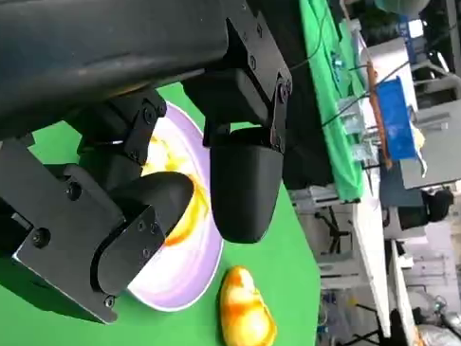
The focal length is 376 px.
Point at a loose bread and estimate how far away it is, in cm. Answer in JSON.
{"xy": [246, 315], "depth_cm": 41.1}
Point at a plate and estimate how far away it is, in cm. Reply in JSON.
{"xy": [175, 284], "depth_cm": 36.2}
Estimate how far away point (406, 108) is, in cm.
105.0
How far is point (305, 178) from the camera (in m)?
1.108
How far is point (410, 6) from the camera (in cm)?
143.3
